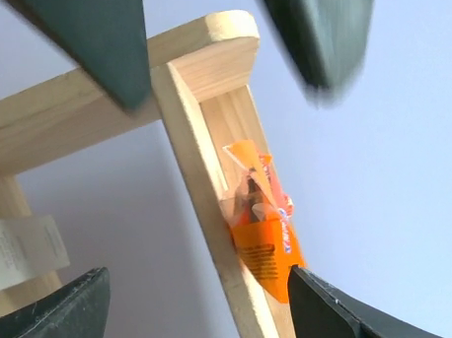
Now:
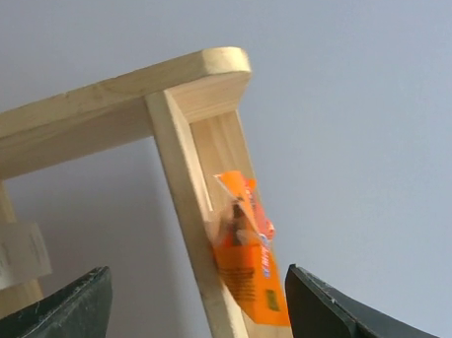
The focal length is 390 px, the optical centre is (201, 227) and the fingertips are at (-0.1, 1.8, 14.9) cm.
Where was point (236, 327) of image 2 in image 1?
[258, 309]
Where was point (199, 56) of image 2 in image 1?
[203, 23]
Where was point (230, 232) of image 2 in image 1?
[246, 209]
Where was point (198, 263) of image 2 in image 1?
[215, 244]
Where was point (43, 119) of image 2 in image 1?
[44, 104]
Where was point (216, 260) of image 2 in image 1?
[234, 240]
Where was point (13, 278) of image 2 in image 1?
[30, 271]
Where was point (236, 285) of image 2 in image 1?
[256, 264]
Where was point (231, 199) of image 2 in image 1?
[244, 172]
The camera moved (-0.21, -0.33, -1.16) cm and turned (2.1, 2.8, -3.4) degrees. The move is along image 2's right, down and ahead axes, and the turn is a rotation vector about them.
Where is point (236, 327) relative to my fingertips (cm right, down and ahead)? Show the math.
Match in image 1: (258, 309)
Lens distortion: small
Corrected for the turn = (258, 309) rotated by (-2.1, -2.8, 3.4) degrees = (234, 326)
Disparity in x = 234 - 236 = -2 px, too small to triangulate
Estimated depth ≈ 24.1 cm
Right of the camera = (x - centre x) × depth / focal length = (236 - 201) × 24.1 / 390 = 2.2 cm
Down from the camera = (y - centre y) × depth / focal length = (327 - 227) × 24.1 / 390 = 6.2 cm
From the fingertips = (right, down, depth) - fingertips = (2.2, 6.2, 24.1) - (-0.1, 1.8, 14.9) = (2.3, 4.4, 9.2) cm
If I closed now, would that point be between the fingertips? no
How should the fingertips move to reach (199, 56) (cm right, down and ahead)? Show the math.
Match in image 1: (203, 23)
Lens distortion: small, but the shift is too small to rely on once the turn is undone
Estimated depth ≈ 21.2 cm
Right of the camera = (x - centre x) × depth / focal length = (199 - 201) × 21.2 / 390 = -0.1 cm
Down from the camera = (y - centre y) × depth / focal length = (56 - 227) × 21.2 / 390 = -9.3 cm
From the fingertips = (right, down, depth) - fingertips = (-0.1, -9.3, 21.2) - (-0.1, 1.8, 14.9) = (0.0, -11.1, 6.3) cm
If I closed now, would that point be between the fingertips? no
